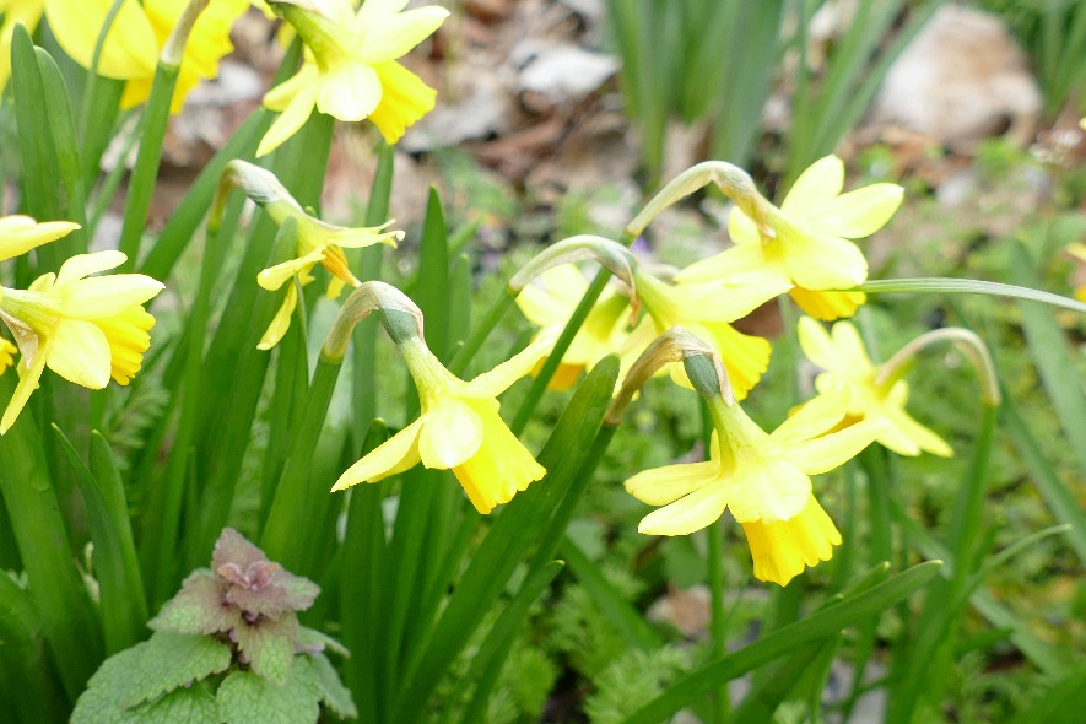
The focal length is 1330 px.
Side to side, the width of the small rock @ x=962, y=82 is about 10.3 cm.
